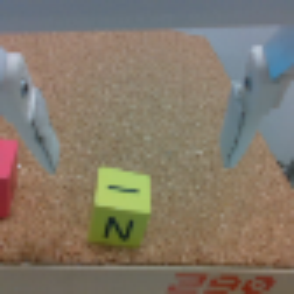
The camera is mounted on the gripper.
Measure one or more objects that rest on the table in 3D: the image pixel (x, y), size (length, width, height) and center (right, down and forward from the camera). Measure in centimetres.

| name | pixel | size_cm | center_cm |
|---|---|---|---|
| yellow-green cube | [120, 211] | [7.3, 3.6, 3.5] | [-1.8, 2.8, 25.5] |

